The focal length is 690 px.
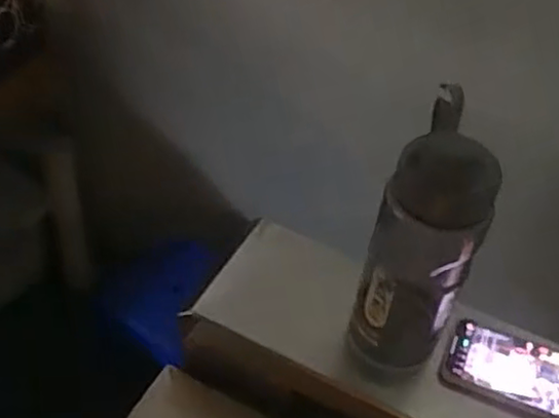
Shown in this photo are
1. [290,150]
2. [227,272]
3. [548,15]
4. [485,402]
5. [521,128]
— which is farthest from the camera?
[290,150]

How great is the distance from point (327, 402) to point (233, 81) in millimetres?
1021

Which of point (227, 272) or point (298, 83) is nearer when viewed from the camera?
point (227, 272)

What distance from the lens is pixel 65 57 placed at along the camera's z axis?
1.540 metres

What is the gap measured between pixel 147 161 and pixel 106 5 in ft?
1.284

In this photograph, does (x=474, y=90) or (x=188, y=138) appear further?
(x=188, y=138)

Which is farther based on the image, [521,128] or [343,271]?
[521,128]

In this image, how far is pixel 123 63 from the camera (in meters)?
1.586

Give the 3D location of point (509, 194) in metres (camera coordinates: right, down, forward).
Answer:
(0.486, -0.029, 1.492)

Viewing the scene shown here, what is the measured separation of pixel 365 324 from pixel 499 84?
35.99 inches

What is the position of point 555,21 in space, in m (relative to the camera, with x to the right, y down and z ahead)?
(0.505, -0.342, 1.320)

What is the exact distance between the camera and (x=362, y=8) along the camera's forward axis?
1369mm

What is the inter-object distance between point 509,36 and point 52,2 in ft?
2.992

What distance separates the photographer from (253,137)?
65.29 inches

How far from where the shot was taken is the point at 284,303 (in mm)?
733

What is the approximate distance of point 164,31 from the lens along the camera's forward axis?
5.020 ft

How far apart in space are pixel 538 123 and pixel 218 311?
989 mm

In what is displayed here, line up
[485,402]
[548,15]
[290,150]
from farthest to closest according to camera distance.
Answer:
1. [290,150]
2. [548,15]
3. [485,402]

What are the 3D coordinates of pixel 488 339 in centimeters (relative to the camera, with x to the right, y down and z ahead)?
(21.0, 13.2, 69.5)

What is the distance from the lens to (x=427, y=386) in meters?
0.677

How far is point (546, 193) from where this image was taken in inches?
58.48

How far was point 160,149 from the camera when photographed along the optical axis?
1.716 m

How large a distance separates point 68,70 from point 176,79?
0.240 metres
